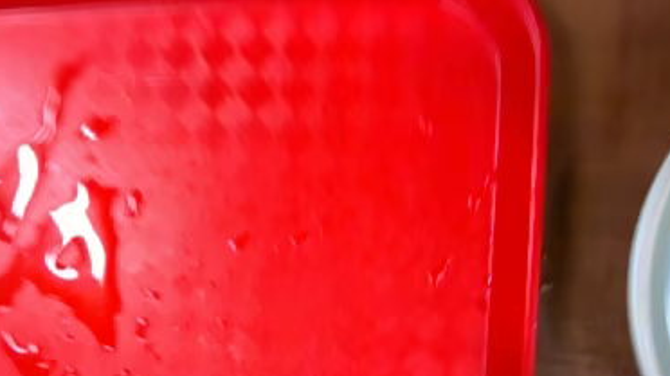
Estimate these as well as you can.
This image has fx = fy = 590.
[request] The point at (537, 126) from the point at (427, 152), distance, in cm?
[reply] Straight line: 3.9 cm.
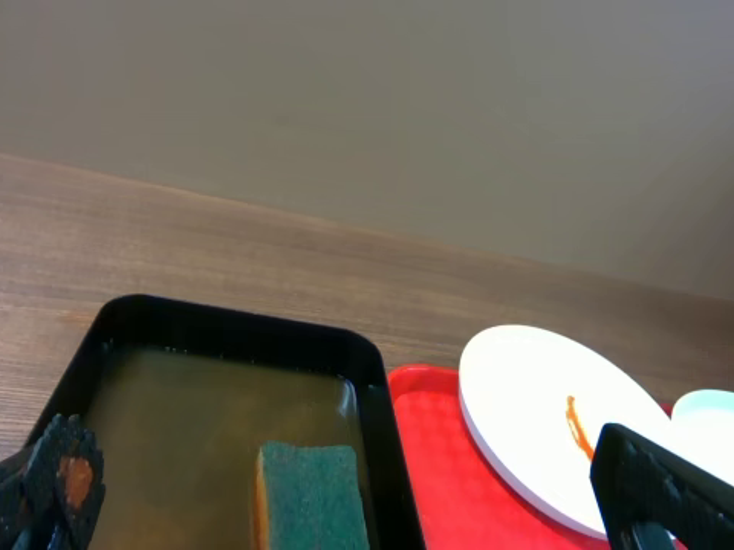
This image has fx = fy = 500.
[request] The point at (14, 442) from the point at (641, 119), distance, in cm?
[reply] Straight line: 71.3 cm.
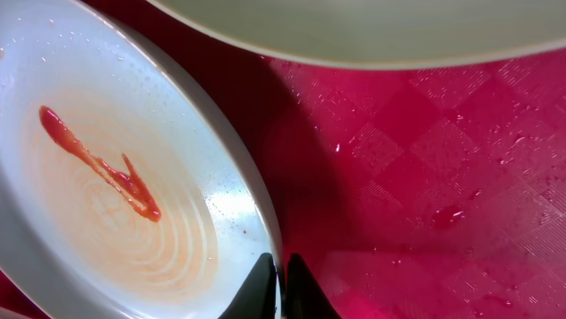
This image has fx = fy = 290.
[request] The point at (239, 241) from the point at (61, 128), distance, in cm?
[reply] Straight line: 8.7 cm.
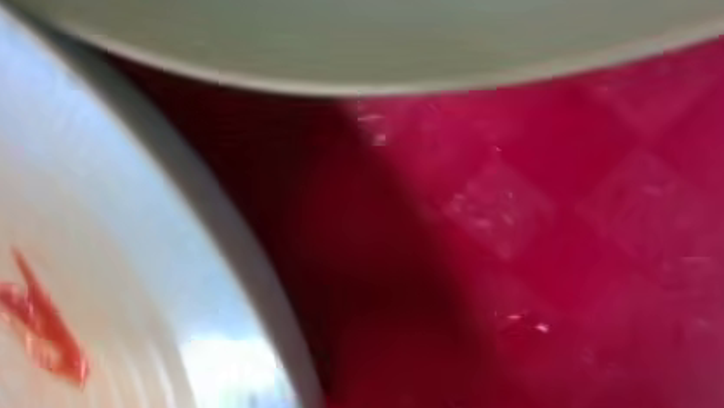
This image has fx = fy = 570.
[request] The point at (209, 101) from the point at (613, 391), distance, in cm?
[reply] Straight line: 7.8 cm.
